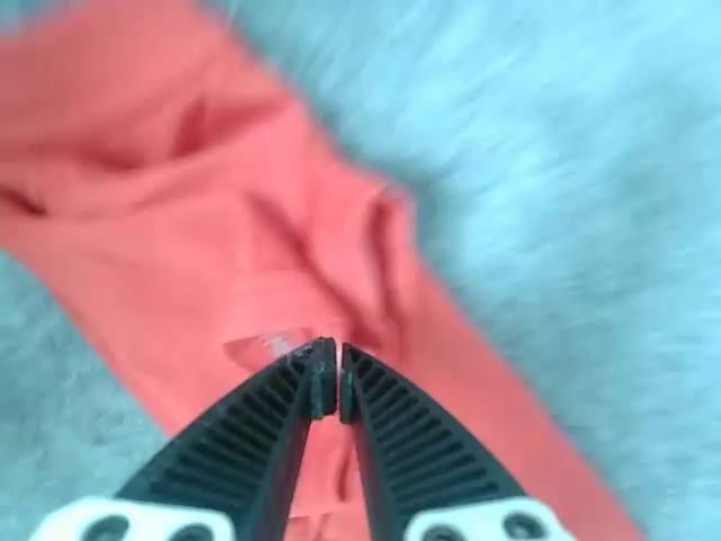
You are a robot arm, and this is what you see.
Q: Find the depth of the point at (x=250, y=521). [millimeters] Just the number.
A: 76
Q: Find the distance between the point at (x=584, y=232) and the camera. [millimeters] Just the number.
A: 178
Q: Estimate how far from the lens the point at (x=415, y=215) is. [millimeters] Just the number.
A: 171
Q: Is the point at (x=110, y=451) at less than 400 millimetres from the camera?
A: Yes
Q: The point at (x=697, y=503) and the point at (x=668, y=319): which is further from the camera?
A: point at (x=697, y=503)
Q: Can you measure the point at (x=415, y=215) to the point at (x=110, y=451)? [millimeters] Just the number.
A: 142
